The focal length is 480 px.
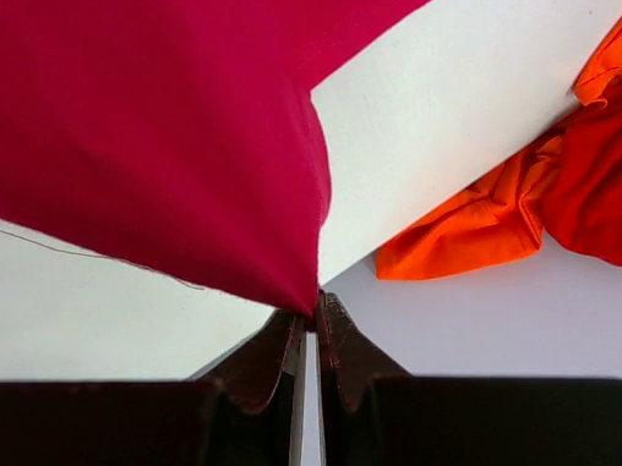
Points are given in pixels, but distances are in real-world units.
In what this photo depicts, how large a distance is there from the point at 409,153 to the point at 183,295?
0.172m

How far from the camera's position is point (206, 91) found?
0.177 m

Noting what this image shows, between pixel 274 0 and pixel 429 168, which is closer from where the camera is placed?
pixel 274 0

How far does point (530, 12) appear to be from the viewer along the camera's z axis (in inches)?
10.30

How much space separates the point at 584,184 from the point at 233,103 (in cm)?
32.2

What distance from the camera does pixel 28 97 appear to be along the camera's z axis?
15.5 cm

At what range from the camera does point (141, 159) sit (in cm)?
18.6

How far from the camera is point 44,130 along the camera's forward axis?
0.165 meters

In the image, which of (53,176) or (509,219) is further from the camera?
(509,219)

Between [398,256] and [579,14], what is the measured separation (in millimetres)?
240

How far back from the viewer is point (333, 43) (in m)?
0.197

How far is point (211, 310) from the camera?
0.344m

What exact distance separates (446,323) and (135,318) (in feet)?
0.932

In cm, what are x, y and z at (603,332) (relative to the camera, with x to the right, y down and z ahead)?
(25.4, 8.6, 41.6)

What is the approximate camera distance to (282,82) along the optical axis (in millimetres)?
196

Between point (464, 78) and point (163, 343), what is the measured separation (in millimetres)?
266

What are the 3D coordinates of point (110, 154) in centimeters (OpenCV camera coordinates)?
(-7.5, -2.9, 18.0)

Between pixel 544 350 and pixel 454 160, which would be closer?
pixel 454 160

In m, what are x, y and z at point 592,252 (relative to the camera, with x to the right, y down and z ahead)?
(0.243, 0.017, 0.414)

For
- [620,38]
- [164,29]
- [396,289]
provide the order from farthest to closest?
1. [396,289]
2. [620,38]
3. [164,29]

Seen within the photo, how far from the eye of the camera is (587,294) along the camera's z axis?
1.409 ft

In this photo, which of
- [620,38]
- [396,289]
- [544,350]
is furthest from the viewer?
[396,289]

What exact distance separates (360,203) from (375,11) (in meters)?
0.158
